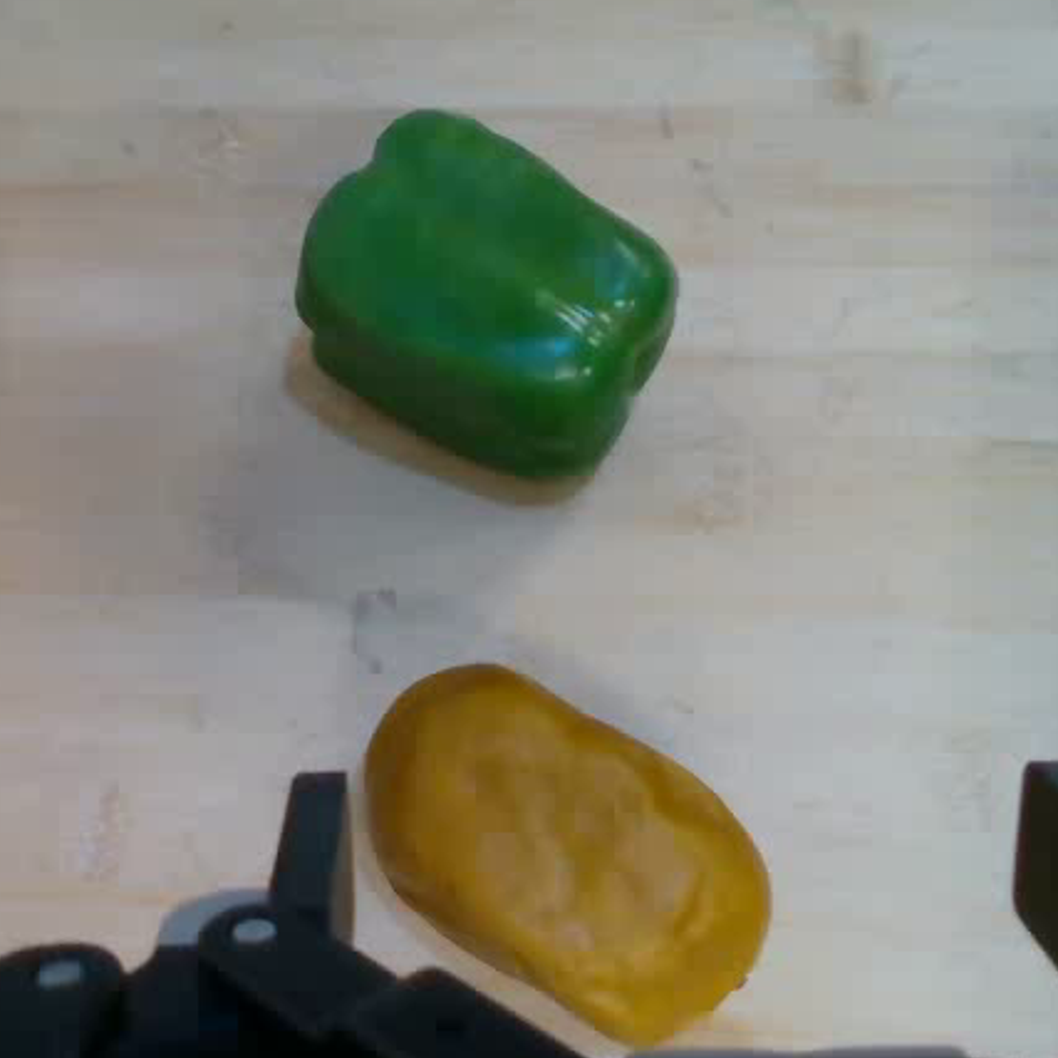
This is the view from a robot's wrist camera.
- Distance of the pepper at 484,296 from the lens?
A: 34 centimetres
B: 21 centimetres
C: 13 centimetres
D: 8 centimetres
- A
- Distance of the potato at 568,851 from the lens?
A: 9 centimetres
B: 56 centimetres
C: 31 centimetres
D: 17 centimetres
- C
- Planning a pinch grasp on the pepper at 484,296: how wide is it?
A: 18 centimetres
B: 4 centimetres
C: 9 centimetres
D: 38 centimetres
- C
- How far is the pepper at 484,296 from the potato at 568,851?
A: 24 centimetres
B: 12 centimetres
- B
